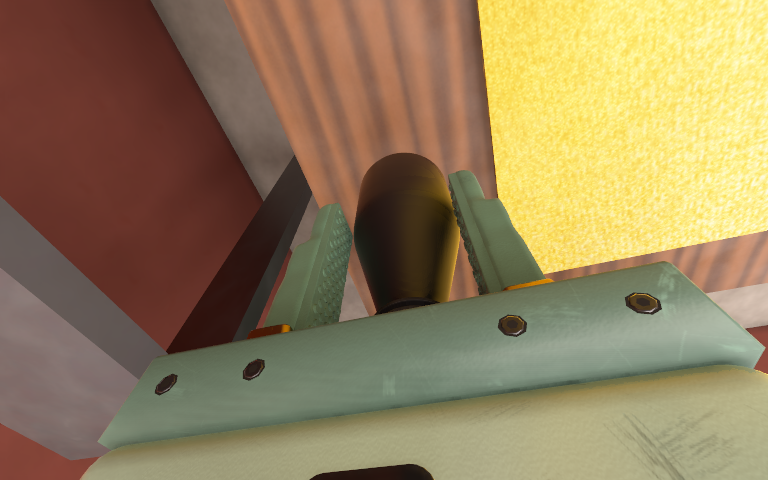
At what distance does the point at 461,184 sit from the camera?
0.425ft

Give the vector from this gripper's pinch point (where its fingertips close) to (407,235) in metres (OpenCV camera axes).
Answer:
(0.003, 0.014, -0.023)

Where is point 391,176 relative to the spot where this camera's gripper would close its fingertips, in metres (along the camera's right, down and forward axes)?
(-0.003, -0.015, 0.007)

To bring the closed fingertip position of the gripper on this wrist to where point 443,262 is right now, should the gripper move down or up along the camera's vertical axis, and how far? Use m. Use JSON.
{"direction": "down", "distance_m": 0.024}

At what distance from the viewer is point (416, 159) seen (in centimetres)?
17.6

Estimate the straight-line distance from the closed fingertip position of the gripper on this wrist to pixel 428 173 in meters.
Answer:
0.028

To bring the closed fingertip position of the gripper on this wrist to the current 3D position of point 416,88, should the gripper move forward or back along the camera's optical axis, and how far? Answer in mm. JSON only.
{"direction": "forward", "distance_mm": 82}

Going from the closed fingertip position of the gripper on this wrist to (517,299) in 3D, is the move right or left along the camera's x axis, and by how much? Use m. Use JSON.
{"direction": "right", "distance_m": 0.019}

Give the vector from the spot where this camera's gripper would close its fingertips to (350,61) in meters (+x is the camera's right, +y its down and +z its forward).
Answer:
(-0.029, -0.106, 0.072)

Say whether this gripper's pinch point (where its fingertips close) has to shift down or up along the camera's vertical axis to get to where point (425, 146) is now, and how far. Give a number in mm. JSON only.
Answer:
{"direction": "up", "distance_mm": 58}

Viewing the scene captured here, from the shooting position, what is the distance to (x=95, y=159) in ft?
1.876

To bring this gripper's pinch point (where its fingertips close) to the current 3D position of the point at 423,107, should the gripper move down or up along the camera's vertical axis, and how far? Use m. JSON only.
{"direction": "up", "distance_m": 0.082}

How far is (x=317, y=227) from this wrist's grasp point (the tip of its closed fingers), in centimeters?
3.9

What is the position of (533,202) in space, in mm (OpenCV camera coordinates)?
(125, -31, 275)

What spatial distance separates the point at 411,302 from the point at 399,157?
0.096 m

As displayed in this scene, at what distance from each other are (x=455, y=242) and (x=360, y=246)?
0.041m

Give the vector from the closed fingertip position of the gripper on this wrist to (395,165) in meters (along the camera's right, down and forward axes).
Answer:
(0.000, -0.023, 0.017)

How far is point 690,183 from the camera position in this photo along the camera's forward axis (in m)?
0.263

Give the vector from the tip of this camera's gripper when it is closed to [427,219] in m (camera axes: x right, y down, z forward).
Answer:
(0.012, 0.007, -0.016)
